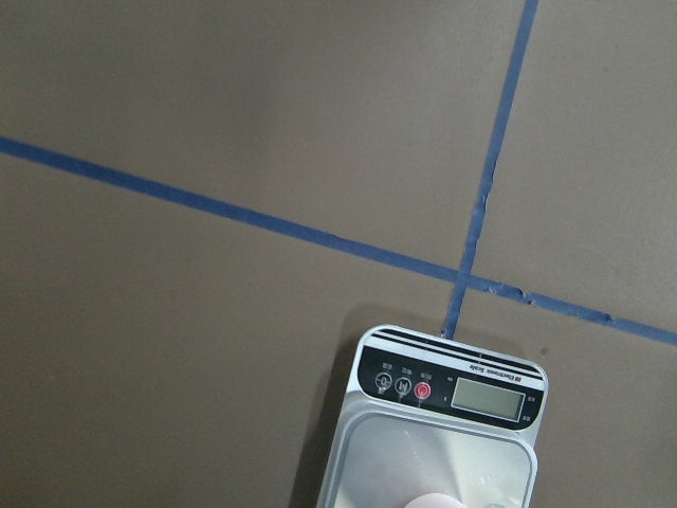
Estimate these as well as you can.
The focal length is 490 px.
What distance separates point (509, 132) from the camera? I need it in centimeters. 37.3 cm
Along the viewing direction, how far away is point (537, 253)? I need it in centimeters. 38.0 cm
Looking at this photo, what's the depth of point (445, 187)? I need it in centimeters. 36.6 cm
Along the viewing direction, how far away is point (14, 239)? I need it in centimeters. 31.8 cm
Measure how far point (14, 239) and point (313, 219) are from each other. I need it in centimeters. 19.6 cm
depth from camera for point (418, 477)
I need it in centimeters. 33.3 cm
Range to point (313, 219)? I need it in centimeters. 35.1 cm
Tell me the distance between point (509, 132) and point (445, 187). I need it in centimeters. 6.6 cm
